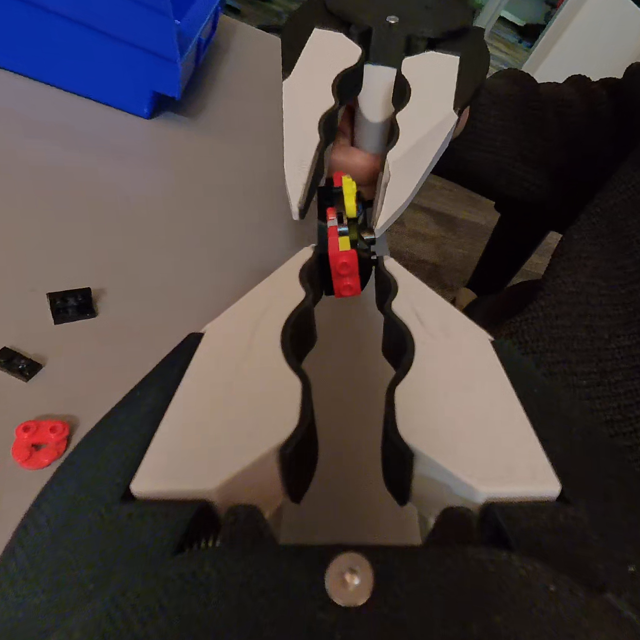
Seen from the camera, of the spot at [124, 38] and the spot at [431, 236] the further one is the spot at [431, 236].
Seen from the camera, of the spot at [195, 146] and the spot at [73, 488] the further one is the spot at [195, 146].
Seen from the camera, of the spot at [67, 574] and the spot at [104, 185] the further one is the spot at [104, 185].
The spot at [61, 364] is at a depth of 0.187 m.
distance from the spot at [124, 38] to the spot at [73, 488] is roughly 0.283 m
